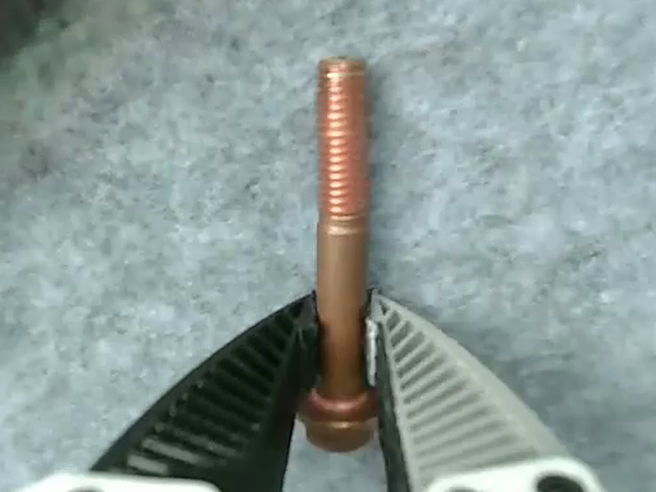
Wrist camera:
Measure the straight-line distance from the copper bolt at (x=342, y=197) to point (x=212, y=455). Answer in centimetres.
Estimated: 4.7 cm.

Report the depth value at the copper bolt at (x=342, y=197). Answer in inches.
Its depth is about 4.2 in.

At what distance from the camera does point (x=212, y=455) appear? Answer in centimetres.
8.7 cm from the camera.

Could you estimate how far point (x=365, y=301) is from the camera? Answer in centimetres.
Its depth is about 11.7 cm.

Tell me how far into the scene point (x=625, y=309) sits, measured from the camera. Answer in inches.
I'd estimate 4.7 in.

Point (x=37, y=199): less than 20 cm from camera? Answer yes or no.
Yes

